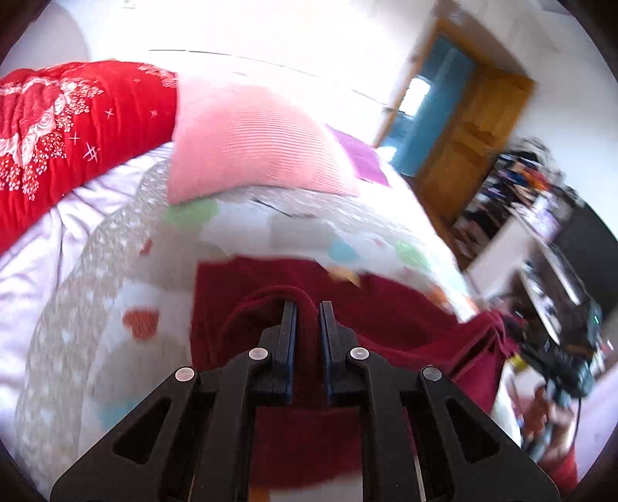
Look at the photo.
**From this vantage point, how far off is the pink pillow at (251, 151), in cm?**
approximately 35.0cm

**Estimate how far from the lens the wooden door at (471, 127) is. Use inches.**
approximately 79.4in

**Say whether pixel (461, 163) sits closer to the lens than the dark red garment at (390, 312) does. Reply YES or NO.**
NO

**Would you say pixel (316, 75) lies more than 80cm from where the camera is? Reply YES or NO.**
YES

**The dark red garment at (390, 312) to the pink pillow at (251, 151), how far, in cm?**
approximately 32.1cm

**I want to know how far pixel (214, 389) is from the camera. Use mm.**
approximately 63mm

